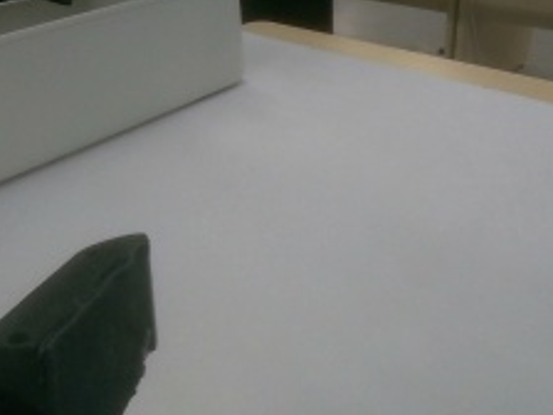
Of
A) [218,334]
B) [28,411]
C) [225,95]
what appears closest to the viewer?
[28,411]

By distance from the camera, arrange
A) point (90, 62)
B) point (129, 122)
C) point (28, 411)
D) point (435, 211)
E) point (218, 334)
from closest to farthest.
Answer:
1. point (28, 411)
2. point (218, 334)
3. point (435, 211)
4. point (90, 62)
5. point (129, 122)

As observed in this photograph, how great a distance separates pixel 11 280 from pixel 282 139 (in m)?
0.206

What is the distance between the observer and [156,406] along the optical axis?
0.730 ft

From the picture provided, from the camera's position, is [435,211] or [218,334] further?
[435,211]

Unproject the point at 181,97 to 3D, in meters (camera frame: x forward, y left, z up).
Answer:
(0.458, 0.078, 0.091)

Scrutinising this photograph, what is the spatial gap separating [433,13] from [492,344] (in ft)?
5.750

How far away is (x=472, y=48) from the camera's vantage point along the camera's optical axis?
1.827 metres

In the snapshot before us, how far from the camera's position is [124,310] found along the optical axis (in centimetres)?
8.3

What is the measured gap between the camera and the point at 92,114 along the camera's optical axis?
1.345 ft

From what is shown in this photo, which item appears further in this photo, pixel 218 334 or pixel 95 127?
pixel 95 127

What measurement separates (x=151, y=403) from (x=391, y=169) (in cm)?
21.5

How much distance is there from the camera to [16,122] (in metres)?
0.375

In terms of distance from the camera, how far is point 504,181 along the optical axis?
332 millimetres

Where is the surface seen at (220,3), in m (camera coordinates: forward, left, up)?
(0.447, 0.044, 0.166)

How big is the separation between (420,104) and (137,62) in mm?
226

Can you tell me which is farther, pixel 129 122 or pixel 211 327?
pixel 129 122

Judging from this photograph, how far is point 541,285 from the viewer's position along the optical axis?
0.256 m

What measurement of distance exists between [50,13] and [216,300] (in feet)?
1.019

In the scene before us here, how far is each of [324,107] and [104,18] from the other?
0.178 meters

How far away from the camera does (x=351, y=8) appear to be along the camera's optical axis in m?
1.940

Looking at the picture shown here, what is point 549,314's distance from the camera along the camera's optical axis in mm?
240

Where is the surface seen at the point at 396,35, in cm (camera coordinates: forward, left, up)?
(189.6, -42.7, 60.6)
